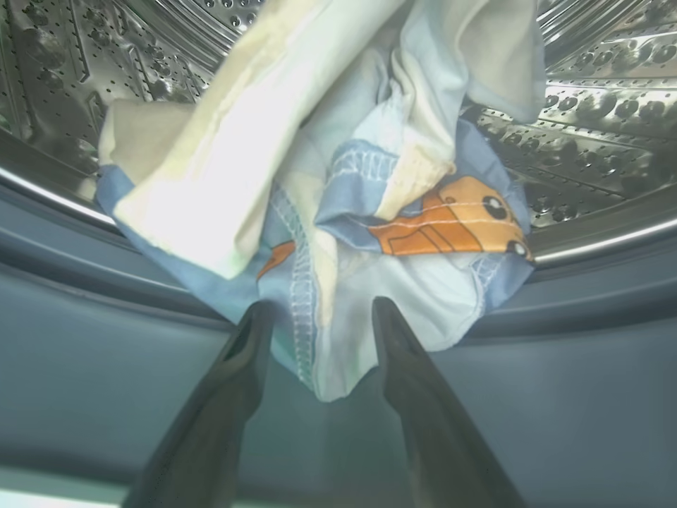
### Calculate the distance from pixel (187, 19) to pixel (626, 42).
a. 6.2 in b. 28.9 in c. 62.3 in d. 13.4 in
d.

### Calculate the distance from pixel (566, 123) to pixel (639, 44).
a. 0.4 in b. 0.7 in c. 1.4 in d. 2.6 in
d.

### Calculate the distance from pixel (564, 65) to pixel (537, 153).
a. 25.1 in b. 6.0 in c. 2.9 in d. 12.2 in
c.

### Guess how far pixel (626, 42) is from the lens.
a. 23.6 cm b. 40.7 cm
a.

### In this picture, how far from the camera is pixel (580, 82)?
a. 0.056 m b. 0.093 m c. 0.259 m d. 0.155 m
c.

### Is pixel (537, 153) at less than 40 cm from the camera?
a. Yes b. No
a.

